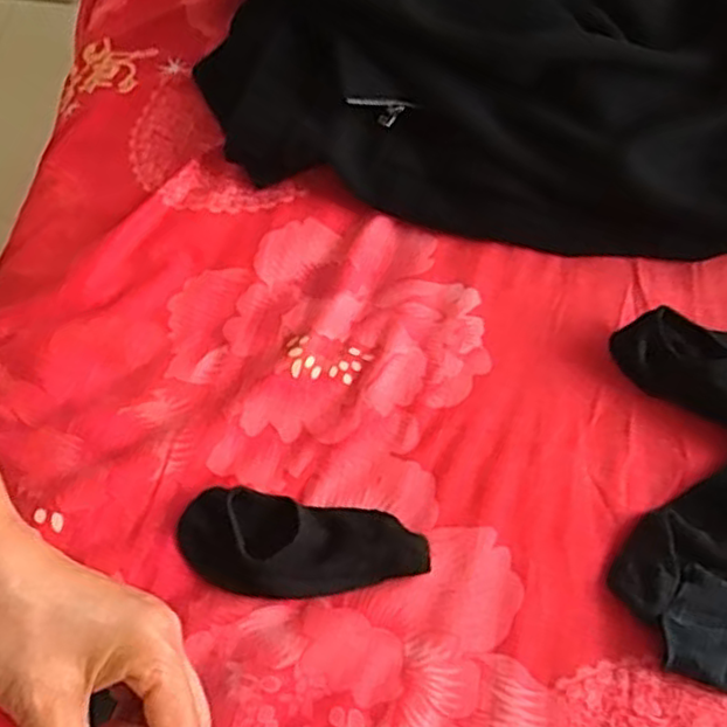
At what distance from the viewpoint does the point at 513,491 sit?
21.67 inches

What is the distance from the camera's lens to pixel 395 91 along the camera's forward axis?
2.145 ft

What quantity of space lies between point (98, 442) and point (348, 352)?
0.196 metres

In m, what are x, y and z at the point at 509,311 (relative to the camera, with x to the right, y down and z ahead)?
(0.119, -0.042, 0.632)

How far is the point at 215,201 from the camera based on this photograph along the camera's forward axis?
67.5 cm

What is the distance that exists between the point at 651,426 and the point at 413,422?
7.11 inches

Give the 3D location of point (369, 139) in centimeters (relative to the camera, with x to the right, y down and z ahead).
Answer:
(0.5, -19.1, 66.1)

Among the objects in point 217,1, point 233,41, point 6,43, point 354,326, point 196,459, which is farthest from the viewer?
point 6,43

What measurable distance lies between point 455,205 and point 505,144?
6.4cm

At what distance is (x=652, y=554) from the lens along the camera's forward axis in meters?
0.522

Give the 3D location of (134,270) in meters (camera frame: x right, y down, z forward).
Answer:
(-0.190, -0.077, 0.644)

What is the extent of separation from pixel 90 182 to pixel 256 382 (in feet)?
0.874

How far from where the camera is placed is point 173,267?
0.646 meters

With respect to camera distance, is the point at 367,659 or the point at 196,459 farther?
the point at 196,459

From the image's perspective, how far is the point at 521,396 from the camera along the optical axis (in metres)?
0.592

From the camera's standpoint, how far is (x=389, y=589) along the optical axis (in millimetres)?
512

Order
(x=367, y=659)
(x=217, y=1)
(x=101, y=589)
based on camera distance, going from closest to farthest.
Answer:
(x=101, y=589) < (x=367, y=659) < (x=217, y=1)

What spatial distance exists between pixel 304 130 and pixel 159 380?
0.814 feet

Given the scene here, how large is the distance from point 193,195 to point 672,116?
1.347 ft

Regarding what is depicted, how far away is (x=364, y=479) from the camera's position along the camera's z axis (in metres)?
0.555

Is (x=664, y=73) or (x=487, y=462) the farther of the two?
(x=664, y=73)

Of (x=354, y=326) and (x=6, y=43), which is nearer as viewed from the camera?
(x=354, y=326)

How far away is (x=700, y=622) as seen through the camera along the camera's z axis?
495mm
